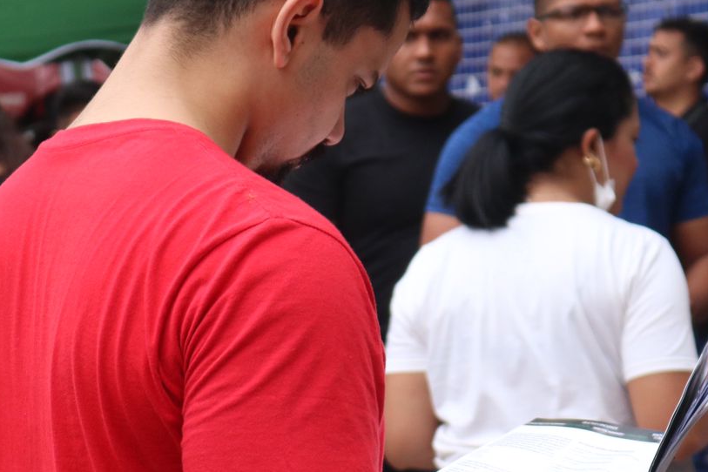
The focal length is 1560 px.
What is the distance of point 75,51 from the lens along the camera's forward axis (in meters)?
7.98

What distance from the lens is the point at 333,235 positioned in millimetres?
1326

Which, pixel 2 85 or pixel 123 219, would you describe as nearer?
pixel 123 219

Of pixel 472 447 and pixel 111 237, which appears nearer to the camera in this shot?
pixel 111 237

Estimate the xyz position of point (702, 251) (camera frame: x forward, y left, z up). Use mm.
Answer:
(5013, -1114, -49)

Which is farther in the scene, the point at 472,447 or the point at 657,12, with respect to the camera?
the point at 657,12

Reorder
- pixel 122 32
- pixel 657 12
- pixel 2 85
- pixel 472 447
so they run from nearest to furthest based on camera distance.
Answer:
pixel 472 447 → pixel 657 12 → pixel 122 32 → pixel 2 85

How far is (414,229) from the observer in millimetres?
4938

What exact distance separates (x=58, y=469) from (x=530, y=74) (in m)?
1.97

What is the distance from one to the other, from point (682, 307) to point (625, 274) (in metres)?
0.12

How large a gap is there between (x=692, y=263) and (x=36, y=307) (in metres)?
3.88

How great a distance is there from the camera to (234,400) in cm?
127

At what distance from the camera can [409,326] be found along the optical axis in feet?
10.4

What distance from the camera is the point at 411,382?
3169 mm

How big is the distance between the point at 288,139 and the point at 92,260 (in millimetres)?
264

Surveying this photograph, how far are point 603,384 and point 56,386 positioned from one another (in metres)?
1.74

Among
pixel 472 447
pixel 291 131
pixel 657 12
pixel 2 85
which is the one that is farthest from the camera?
pixel 2 85

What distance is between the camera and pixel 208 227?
1316 millimetres

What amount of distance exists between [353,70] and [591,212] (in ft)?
5.12

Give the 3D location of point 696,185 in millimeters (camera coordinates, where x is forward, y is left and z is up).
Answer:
(4914, -1072, 157)

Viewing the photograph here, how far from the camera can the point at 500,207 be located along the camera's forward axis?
3.02 m

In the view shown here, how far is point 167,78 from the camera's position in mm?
1500

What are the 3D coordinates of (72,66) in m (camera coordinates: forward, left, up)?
(8.94, 1.62, 0.98)
